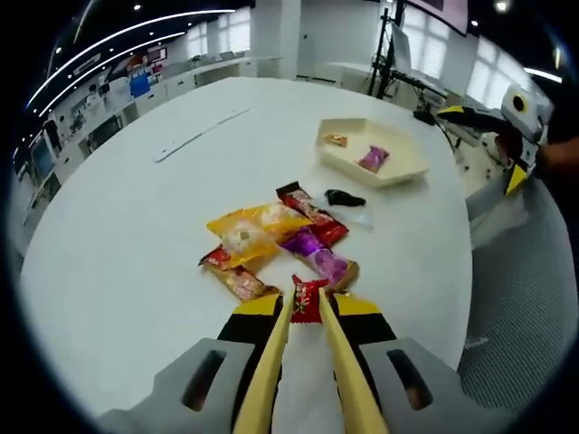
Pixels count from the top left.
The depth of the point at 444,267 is 19 cm.
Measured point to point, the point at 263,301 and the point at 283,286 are 8 cm apart.
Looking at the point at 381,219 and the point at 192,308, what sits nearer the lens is the point at 192,308.
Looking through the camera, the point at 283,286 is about 17 cm away.
